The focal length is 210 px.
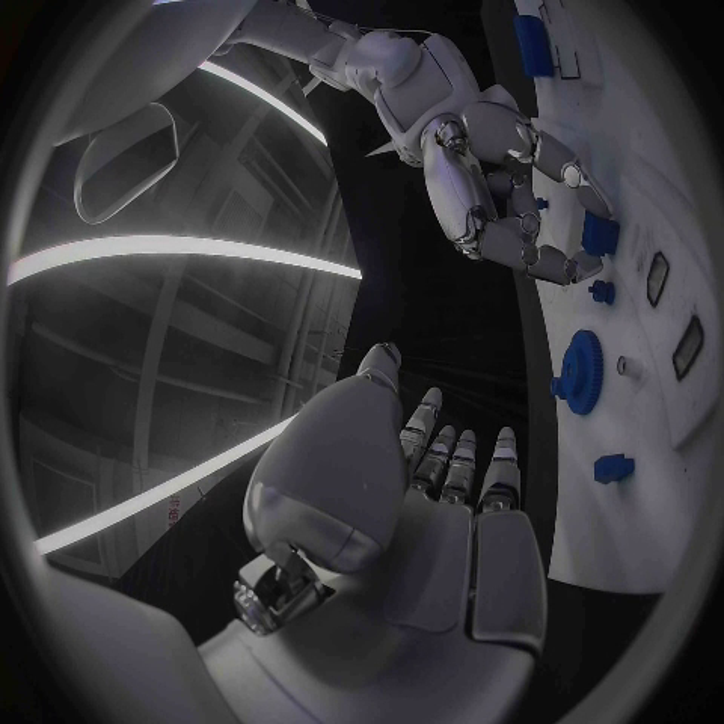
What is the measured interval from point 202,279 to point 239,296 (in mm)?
411

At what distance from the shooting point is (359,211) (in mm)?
1307

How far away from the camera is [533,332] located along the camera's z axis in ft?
0.900

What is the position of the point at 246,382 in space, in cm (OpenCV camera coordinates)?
(-128.2, 16.6, 203.2)

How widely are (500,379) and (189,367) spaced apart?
2.404 meters

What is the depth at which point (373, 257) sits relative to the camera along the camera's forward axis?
1.470 meters

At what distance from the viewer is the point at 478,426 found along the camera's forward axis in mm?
787

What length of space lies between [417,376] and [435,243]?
673mm

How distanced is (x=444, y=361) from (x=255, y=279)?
199.5 centimetres

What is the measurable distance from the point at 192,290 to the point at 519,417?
2519 millimetres

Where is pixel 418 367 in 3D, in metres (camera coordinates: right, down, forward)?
(0.295, 0.018, 1.128)

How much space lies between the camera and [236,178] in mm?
1589

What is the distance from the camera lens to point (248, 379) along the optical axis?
6.713ft

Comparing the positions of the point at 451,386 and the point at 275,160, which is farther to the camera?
the point at 275,160

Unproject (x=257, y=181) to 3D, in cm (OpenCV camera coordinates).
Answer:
(-119.8, -161.3, 178.3)

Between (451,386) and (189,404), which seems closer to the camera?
(451,386)

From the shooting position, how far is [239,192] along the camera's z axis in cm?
165.8

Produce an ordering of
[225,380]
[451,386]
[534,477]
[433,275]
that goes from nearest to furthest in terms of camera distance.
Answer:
1. [534,477]
2. [451,386]
3. [433,275]
4. [225,380]

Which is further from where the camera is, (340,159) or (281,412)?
(281,412)

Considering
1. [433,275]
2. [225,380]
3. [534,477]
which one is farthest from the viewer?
[225,380]

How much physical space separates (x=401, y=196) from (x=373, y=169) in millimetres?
229

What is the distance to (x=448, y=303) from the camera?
3.860 ft

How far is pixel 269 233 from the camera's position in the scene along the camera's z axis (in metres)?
2.052
